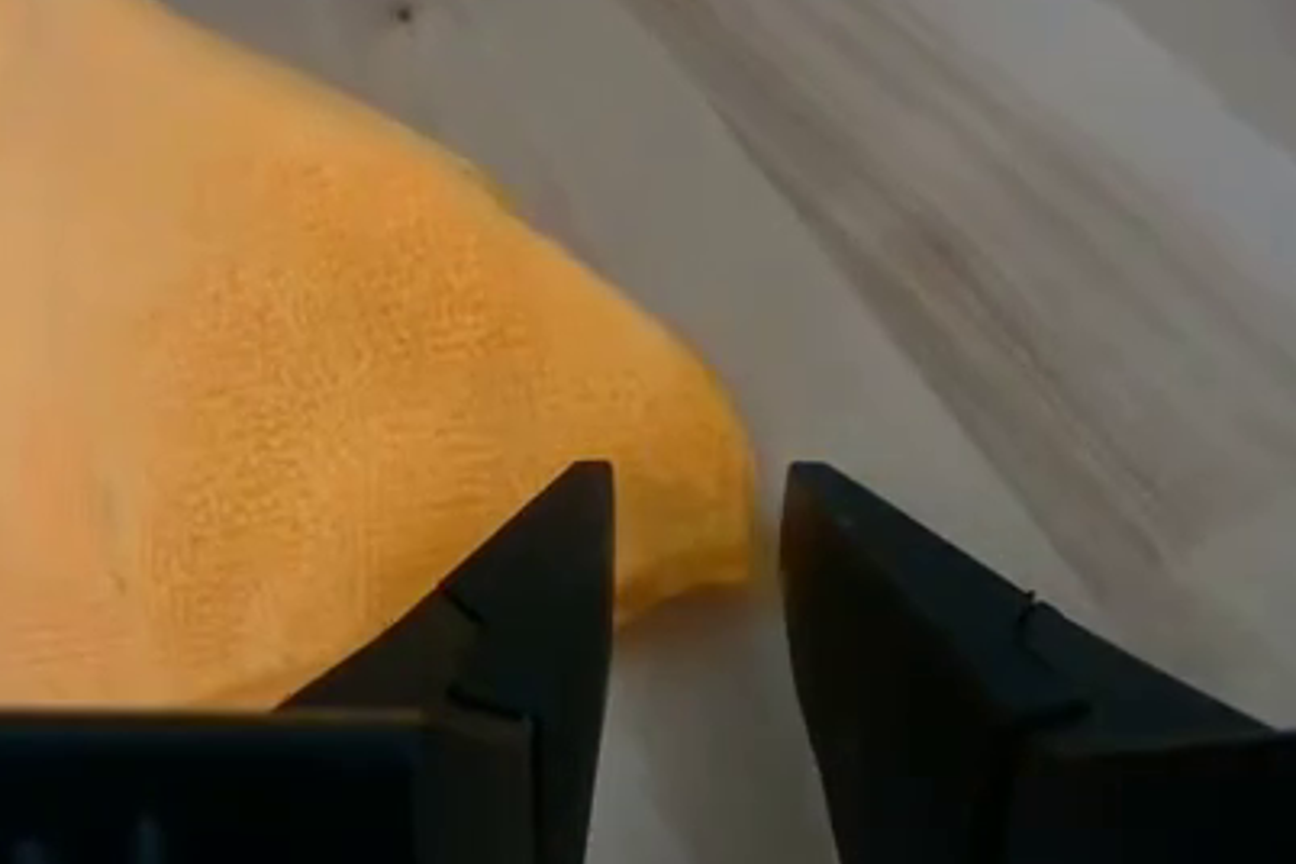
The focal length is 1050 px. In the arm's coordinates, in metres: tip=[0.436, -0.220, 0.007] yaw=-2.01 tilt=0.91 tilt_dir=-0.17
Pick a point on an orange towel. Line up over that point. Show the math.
Orange towel: pixel (88, 359)
Where the gripper would land: (720, 538)
Error right in the picture: about -0.090 m
Error up in the picture: about 0.034 m
Picture right, in the arm's axes = (cos(yaw), sin(yaw)) = (cos(-2.01), sin(-2.01)) = (-0.425, -0.905)
Picture up, in the arm's axes = (-sin(yaw), cos(yaw)) = (0.905, -0.425)
Move = error right * picture right + error up * picture up = -0.090 * (-0.425, -0.905) + 0.034 * (0.905, -0.425) = (0.069, 0.067) m
New position = tip + move = (0.436, -0.220) + (0.069, 0.067) = (0.505, -0.153) m
Length of the move = sqrt(0.069^2 + 0.067^2) = 0.096 m
Lined up before the move (within 0.02 m)? 0.096 >= 0.02, so no
